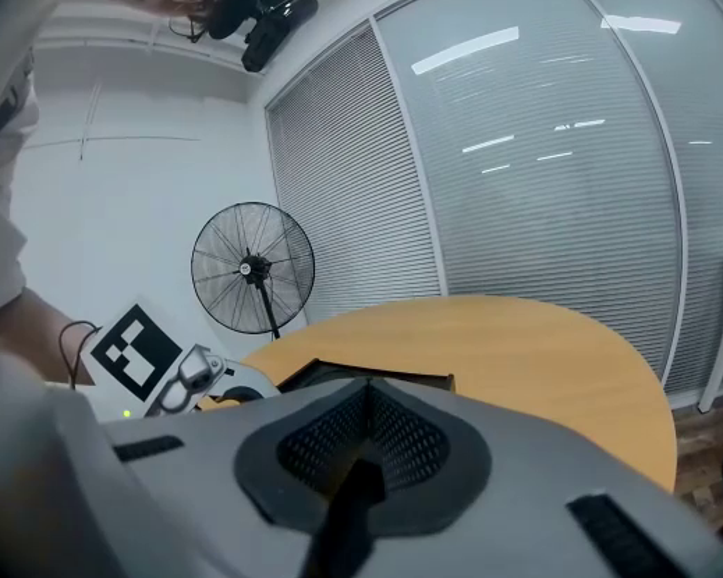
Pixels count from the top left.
I want to know how far the surface at (x=322, y=99) is from the camera.
approx. 102.3 centimeters
I want to know how far the surface at (x=404, y=336) is from the camera.
approx. 57.7 centimeters
I want to know how far the surface at (x=435, y=220) is from the camera.
approx. 86.7 centimeters
I want to know how far the surface at (x=482, y=103) is from the camera.
approx. 59.8 centimeters
I want to know how far the surface at (x=202, y=183) is from the camera.
approx. 123.1 centimeters
I want to know how far the surface at (x=195, y=304) is from the camera.
approx. 121.6 centimeters
is the camera less than 69 centimeters away from the surface at (x=372, y=155)
no
Calculate the distance from the surface at (x=435, y=220) to the surface at (x=202, y=183).
approx. 160.1 centimeters
